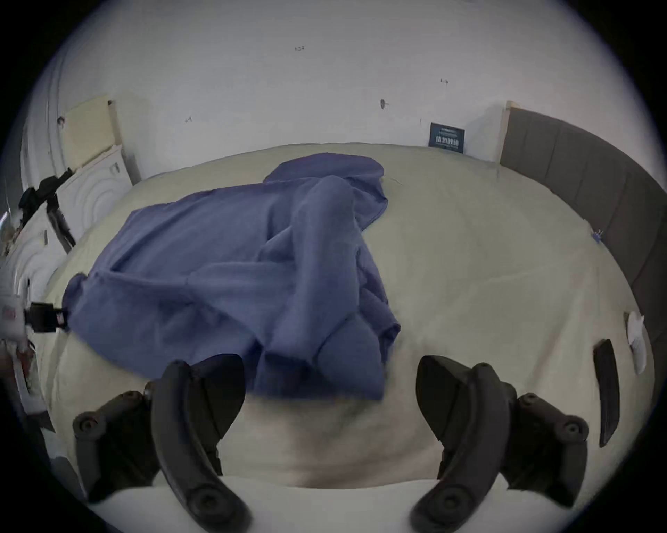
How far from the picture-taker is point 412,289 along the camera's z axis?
164 mm

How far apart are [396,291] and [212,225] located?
25.5 cm

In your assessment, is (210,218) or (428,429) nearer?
(428,429)

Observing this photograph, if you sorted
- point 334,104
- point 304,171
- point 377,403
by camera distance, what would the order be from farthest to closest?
1. point 334,104
2. point 304,171
3. point 377,403

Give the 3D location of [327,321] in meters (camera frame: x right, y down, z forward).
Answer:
(-0.004, 0.041, 0.146)

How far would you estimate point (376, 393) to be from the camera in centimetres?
10.7

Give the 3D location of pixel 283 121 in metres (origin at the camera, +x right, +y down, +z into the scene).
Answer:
(-0.224, -0.648, 0.706)

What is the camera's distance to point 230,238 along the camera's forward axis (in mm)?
219

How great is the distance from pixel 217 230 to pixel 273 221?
82mm

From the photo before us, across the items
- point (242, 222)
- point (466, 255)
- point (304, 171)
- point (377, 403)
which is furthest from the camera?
point (304, 171)

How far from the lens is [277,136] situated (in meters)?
0.755

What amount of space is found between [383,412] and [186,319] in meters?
0.169

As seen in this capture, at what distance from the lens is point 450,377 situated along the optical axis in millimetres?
87

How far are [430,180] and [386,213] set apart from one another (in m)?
0.192

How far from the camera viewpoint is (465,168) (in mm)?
442

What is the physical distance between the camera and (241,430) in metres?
0.090

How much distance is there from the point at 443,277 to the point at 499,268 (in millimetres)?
84

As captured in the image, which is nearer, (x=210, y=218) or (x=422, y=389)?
(x=422, y=389)

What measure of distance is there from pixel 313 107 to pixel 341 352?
91.4 cm

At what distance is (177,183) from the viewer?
0.515m

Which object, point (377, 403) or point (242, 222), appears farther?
point (242, 222)

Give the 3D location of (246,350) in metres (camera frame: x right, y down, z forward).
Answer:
(-0.081, 0.078, 0.161)

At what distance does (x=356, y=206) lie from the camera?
9.64 inches
